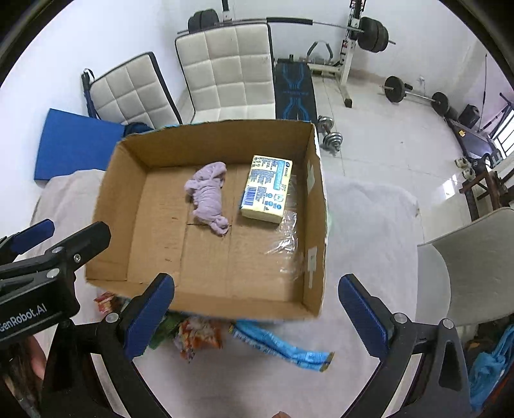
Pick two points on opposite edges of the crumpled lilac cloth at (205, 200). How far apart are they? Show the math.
Real span ≈ 10.3 cm
Opposite edges: (204, 165), (207, 226)
Span in the image = √((207 - 204)² + (226 - 165)²) = 61 px
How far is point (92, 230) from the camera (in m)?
0.09
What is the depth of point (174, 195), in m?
0.35
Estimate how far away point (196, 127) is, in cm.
27.0
